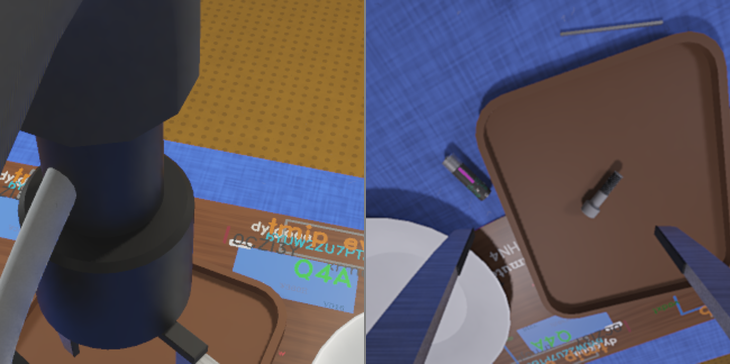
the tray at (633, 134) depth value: 238 mm.
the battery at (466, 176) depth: 235 mm.
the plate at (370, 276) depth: 279 mm.
